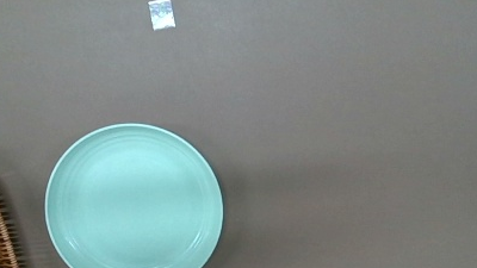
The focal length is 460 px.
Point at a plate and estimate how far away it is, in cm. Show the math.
Location: (135, 207)
Opposite edges: (45, 209), (223, 209)
Span in the image = 223 - 45 = 178 px
Real span ≈ 19.8 cm
Distance from the camera = focal length * real span / span in the image = 460 * 19.8 / 178 = 51.2 cm
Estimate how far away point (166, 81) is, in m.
0.507
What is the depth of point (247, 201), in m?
0.536
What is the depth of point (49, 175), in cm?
53.0
